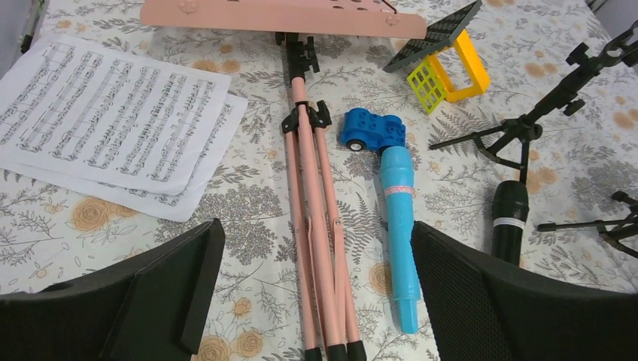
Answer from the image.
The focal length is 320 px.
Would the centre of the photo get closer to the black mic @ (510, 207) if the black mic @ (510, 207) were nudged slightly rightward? No.
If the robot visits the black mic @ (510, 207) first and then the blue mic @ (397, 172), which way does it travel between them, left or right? Left.
